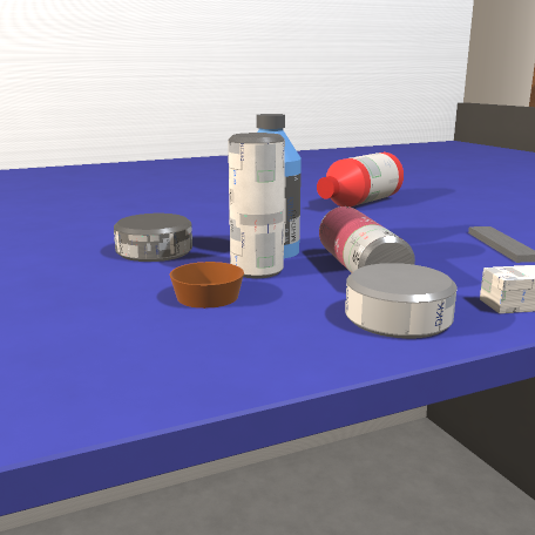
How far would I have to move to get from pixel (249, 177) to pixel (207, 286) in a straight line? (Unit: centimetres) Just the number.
12
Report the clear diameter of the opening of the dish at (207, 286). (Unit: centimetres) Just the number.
6
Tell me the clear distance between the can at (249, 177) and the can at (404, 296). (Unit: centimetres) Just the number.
10
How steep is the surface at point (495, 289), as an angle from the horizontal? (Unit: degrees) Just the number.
90
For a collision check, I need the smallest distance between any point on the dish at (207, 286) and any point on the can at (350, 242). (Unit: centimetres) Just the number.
10
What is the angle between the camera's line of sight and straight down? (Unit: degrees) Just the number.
72
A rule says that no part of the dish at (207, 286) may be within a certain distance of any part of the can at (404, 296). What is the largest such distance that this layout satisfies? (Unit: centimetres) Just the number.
9
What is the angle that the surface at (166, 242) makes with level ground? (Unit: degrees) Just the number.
90
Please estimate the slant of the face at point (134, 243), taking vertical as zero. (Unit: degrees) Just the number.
0
